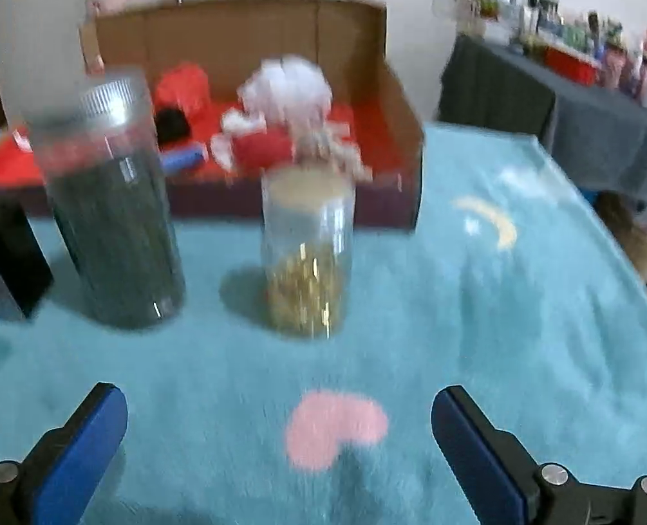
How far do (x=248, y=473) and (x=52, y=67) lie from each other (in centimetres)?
170.3

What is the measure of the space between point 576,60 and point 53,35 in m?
1.749

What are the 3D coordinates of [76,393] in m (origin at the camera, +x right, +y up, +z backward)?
(-0.122, -0.065, -0.162)

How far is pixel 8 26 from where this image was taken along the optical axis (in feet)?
3.331

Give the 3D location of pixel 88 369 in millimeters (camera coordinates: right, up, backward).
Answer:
(-120, -55, -173)

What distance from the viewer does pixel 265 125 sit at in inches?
14.13

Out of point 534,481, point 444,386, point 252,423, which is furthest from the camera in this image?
point 444,386

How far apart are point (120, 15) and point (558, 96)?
738 millimetres

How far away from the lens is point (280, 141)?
0.984 ft

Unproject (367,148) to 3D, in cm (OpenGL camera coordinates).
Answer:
(4.3, 10.8, -36.8)

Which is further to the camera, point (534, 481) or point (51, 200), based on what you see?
point (51, 200)

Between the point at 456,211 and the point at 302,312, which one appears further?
the point at 456,211

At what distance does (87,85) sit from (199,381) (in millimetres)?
147

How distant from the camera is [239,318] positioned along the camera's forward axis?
0.210 m

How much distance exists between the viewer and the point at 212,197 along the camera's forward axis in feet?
0.835

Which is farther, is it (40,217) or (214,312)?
(40,217)

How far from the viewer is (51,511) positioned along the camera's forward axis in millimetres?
54

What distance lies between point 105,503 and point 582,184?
3.075ft

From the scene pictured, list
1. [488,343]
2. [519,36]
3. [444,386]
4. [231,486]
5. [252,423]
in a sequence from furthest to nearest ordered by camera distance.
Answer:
[519,36] > [488,343] > [444,386] > [252,423] > [231,486]

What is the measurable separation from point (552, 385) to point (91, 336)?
257 millimetres

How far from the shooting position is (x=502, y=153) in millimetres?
418

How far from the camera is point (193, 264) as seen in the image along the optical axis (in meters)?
0.240

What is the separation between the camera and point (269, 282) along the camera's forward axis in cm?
19.1
